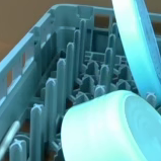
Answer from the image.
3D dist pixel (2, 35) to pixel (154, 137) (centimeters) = 46.2
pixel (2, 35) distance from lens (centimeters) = 65.2
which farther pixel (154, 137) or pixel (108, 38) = pixel (108, 38)
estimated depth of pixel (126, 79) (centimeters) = 51.9
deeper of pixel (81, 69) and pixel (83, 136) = pixel (81, 69)
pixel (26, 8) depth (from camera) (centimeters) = 61.7
